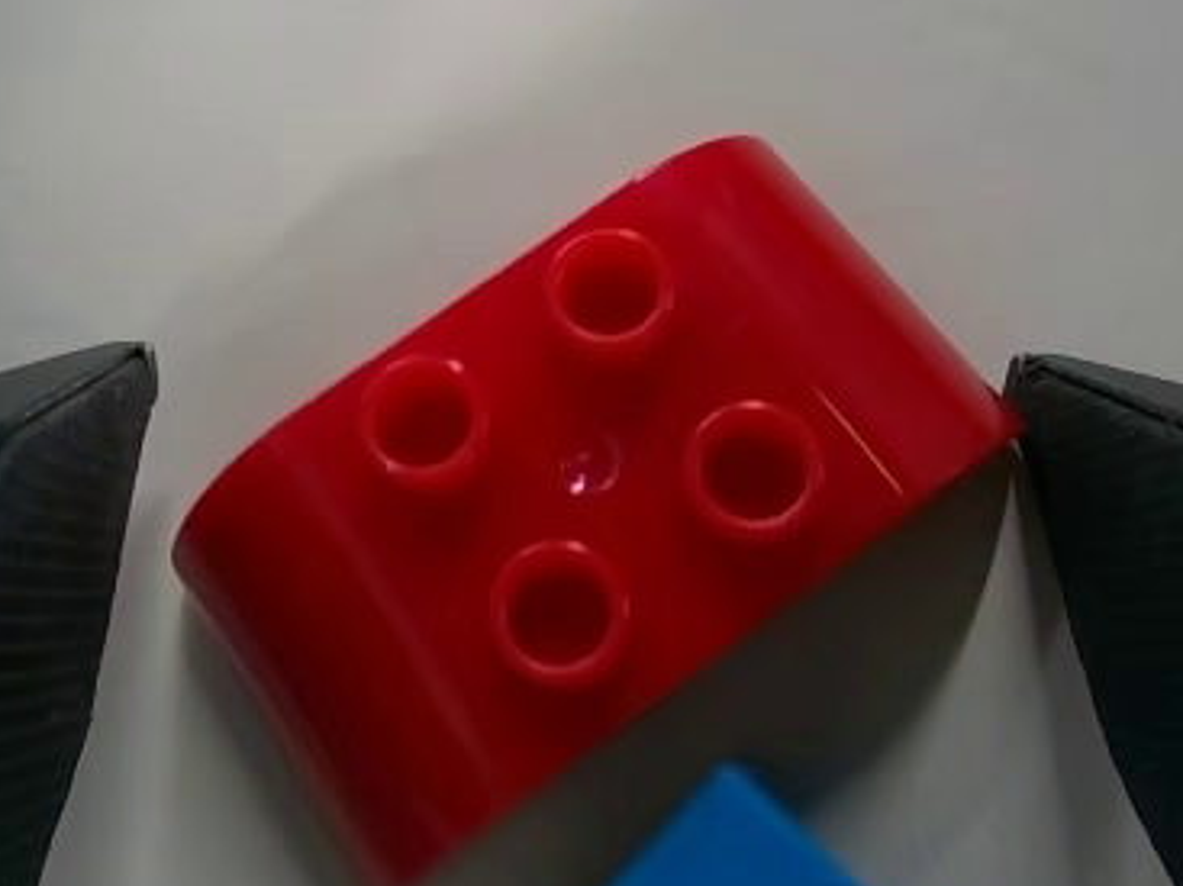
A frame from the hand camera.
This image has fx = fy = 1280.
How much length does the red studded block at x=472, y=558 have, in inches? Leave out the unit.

2.2

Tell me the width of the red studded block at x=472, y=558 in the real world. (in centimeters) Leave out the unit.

3.1

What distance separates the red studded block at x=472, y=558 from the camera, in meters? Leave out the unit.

0.089

